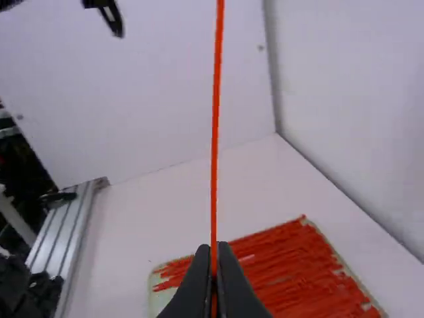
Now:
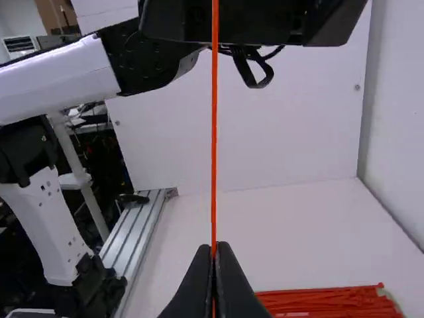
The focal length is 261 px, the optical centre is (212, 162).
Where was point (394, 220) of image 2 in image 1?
[309, 163]
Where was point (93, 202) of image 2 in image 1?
[15, 215]
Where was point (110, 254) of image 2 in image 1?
[40, 258]
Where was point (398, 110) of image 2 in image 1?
[296, 64]
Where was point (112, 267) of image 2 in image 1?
[44, 271]
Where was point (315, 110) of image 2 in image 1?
[227, 75]
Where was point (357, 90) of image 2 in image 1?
[261, 50]
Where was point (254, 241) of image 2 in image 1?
[191, 209]
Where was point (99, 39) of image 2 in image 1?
moved
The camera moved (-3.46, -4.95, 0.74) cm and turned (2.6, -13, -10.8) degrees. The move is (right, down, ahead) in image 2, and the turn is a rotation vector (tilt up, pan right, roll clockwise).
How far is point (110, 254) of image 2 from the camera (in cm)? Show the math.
Match in image 1: (40, 258)
Lens distortion: small
Without the rotation = (40, 258) rotated by (-2.6, 13, 10.8) degrees = (99, 234)
Parallax in y = 234 − 254 = -20 px
Pixels from centre = 234 − 162 = 72 px
Depth = (focal length × move down − pixels from centre × move ahead) / parallax = (261 × (-4.95) − 72 × 0.74) / (-20) = (-1291.95 − 53.28) / (-20) = -1345.23 / (-20) = 67.3 cm
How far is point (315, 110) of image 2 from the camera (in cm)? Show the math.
Match in image 1: (227, 75)
Lens distortion: small
Without the rotation = (227, 75) rotated by (-2.6, 13, 10.8) degrees = (303, 94)
Parallax in y = 94 − 110 = -16 px
Pixels from centre = 94 − 162 = -68 px
Depth = (focal length × move down − pixels from centre × move ahead) / parallax = (261 × (-4.95) − (-68) × 0.74) / (-16) = (-1291.95 − (-50.32)) / (-16) = -1241.63 / (-16) = 77.6 cm
